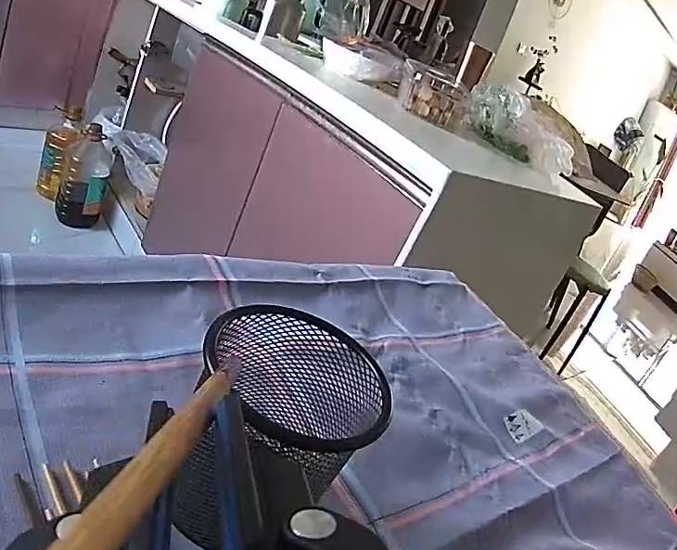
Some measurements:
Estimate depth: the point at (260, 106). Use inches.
44.1 in
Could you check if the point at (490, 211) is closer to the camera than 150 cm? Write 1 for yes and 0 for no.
1
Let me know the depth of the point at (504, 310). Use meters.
1.137 m
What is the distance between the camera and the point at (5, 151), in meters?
1.897 m
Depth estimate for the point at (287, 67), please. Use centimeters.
102.4 cm
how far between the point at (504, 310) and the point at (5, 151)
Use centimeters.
186.5 cm
